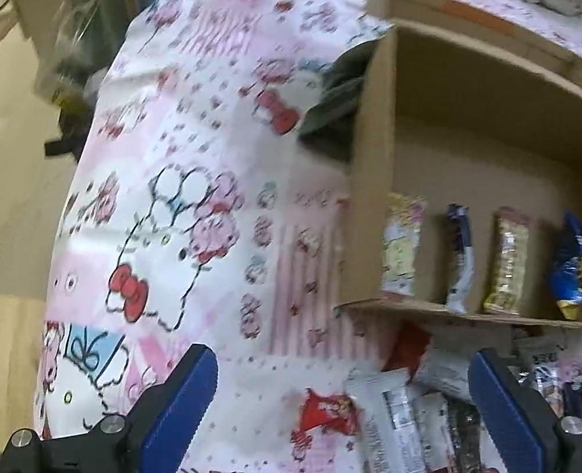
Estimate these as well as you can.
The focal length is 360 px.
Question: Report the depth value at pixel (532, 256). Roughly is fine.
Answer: 27 cm.

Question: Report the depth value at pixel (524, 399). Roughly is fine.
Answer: 7 cm.

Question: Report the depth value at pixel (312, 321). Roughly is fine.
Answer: 25 cm.

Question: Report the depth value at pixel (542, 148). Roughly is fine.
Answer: 29 cm.

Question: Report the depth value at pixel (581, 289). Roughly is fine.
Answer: 23 cm.

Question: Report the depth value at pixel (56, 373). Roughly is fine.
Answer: 21 cm.

